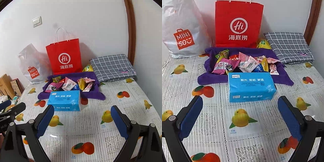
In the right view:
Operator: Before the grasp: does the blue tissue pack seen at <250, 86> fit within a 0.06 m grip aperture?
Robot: Nope
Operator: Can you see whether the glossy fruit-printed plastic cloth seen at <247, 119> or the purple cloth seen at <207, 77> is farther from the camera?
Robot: The purple cloth
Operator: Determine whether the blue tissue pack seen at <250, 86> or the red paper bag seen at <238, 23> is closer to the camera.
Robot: The blue tissue pack
